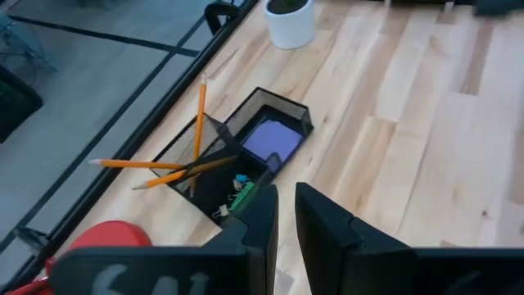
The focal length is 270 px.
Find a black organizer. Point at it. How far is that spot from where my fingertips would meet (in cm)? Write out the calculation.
Where the fingertips would meet: pixel (288, 196), depth ≈ 11.0 cm
Black organizer: pixel (264, 106), depth ≈ 45.0 cm
Forward = object depth - fingertip depth = 45.0 - 11.0 = 34.0 cm
Right of the fingertips ≈ -0.8 cm
Down from the fingertips ≈ -9.2 cm
Distance = √(forward² + right² + down²) = √(34.0² + (-0.8)² + (-9.2)²) = 35.2 cm
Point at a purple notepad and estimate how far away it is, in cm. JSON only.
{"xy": [273, 138], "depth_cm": 42.1}
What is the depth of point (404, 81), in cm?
43.0
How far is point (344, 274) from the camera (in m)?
0.057
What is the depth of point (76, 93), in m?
2.221
